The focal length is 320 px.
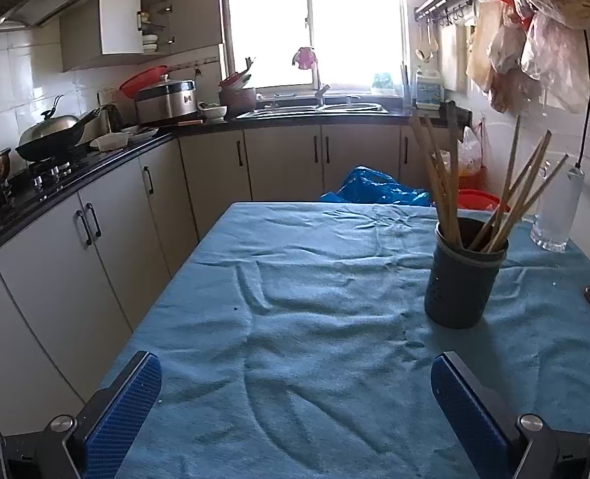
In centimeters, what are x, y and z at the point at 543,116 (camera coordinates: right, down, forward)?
(71.8, -37.5, 67.0)

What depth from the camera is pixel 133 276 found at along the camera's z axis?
1.186 meters

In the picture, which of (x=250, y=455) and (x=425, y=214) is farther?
(x=425, y=214)

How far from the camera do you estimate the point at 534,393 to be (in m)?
0.219

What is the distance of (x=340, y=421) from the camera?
232 mm

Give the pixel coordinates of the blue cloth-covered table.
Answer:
(299, 382)

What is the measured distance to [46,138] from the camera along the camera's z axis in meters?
0.878

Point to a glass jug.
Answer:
(554, 210)

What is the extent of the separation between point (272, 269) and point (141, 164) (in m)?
1.059

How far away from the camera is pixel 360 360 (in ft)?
0.952

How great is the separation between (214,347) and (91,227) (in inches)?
34.75

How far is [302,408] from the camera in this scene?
246mm

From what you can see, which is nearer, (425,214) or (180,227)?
(425,214)

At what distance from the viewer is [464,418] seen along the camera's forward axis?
0.253 ft

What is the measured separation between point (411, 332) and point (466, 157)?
1064 mm

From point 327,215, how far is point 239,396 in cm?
38.6

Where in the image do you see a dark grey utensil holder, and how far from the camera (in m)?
(462, 274), 0.283 m

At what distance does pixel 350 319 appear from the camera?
341 mm

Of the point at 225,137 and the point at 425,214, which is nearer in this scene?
the point at 425,214

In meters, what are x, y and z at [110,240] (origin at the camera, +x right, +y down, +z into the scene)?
(-0.679, -0.006, 1.039)
